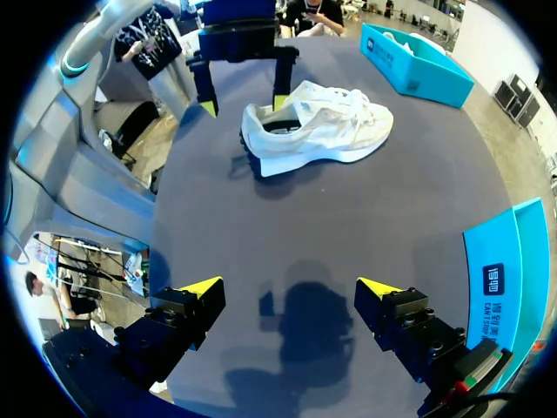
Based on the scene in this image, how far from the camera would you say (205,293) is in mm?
86

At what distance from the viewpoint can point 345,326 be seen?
9.01 inches

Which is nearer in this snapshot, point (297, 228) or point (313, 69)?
point (297, 228)

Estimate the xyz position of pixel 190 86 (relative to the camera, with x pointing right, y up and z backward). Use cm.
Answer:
(-87.5, 111.1, -112.9)

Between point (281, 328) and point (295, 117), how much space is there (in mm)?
348

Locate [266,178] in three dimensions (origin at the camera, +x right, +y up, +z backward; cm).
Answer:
(-4.2, 6.3, -32.0)

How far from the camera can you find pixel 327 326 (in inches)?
9.13

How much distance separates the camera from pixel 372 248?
26.2 cm

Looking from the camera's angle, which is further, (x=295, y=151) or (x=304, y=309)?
(x=295, y=151)

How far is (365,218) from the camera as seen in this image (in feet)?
0.915

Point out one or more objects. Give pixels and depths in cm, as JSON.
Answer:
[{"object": "white shoe", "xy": [322, 126], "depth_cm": 24.2}]

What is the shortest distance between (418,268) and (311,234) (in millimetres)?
193

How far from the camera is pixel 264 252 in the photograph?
10.96 inches

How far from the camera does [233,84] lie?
0.450 m

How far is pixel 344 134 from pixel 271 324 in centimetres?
31.4

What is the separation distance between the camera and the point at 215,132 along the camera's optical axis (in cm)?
37.8

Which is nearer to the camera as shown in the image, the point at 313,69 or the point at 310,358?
the point at 310,358

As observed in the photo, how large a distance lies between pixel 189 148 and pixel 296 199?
11.68 inches
